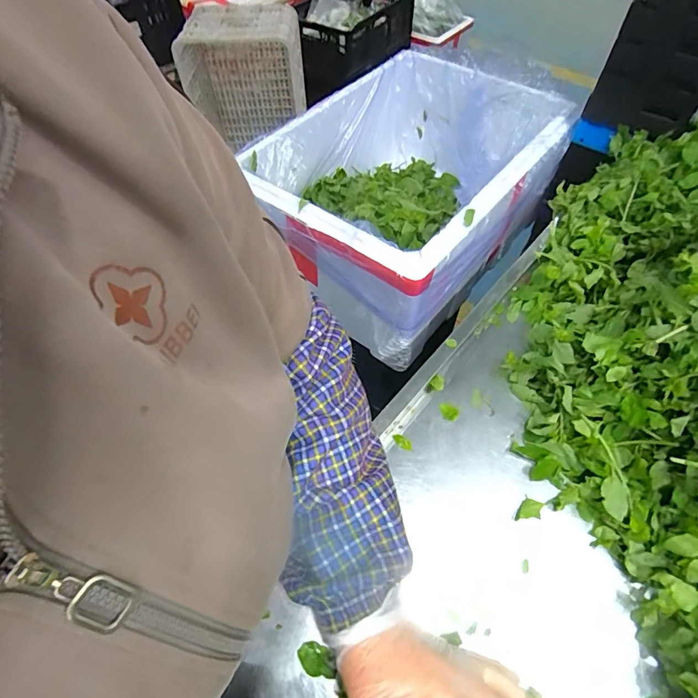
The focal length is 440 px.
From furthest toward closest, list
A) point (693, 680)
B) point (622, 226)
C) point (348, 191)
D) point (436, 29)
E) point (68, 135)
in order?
point (436, 29) → point (348, 191) → point (622, 226) → point (693, 680) → point (68, 135)

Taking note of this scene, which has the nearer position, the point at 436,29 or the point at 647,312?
the point at 647,312

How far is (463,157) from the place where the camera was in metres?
0.89

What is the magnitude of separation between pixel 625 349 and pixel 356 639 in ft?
1.22

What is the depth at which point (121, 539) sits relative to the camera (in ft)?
0.54

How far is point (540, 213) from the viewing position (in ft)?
2.85

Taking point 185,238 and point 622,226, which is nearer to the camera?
point 185,238

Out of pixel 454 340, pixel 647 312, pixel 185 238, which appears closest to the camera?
pixel 185 238

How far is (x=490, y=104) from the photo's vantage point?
80.5 cm

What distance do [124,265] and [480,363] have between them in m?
0.44

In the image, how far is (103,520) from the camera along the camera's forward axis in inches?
6.32

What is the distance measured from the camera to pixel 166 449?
17.4cm

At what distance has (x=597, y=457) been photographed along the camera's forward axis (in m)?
0.43

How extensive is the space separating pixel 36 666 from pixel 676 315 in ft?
1.70

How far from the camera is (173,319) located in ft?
0.65

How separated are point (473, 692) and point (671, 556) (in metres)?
0.23

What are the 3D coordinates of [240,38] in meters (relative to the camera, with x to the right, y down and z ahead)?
(-0.447, -1.282, 1.815)

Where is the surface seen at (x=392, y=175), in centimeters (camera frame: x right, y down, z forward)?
(9.1, -35.9, 90.9)

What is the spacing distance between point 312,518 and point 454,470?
0.19m

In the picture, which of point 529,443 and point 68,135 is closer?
point 68,135

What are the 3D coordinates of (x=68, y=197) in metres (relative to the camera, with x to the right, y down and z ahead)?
(-0.106, -0.057, 0.165)

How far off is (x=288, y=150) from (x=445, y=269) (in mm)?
370

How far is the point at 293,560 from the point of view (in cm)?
35.4
